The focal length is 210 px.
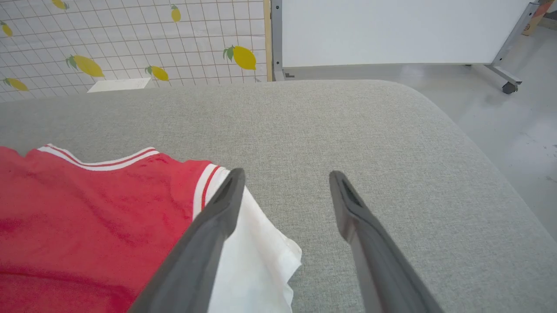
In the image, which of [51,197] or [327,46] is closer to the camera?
[51,197]

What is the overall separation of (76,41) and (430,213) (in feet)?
3.609

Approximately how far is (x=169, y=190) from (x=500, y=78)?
66.86 inches

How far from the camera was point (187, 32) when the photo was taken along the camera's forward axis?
731mm

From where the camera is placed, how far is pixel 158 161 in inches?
8.95

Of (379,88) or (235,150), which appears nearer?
(235,150)

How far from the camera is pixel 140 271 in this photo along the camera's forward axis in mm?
165

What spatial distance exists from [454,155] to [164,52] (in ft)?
2.955

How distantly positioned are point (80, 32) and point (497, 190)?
1134mm

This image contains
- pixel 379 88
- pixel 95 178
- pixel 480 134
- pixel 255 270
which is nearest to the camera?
pixel 255 270

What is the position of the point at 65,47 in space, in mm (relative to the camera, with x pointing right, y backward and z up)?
(-764, -723, 392)

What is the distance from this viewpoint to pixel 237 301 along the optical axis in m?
0.153

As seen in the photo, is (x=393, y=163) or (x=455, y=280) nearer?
(x=455, y=280)

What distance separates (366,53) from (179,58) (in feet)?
2.717

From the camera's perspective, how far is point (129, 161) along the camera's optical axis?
9.11 inches

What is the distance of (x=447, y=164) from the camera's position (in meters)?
0.257

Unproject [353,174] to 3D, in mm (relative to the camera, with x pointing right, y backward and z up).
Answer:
(82, -235, -20)

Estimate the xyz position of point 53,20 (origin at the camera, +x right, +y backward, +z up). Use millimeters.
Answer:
(-748, -656, 454)

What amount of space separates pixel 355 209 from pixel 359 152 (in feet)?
0.622

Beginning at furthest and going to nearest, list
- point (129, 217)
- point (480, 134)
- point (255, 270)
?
1. point (480, 134)
2. point (129, 217)
3. point (255, 270)

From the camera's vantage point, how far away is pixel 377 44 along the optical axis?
98.8 cm

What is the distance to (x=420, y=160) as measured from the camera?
25.8 centimetres

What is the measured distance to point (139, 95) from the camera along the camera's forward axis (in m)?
0.347
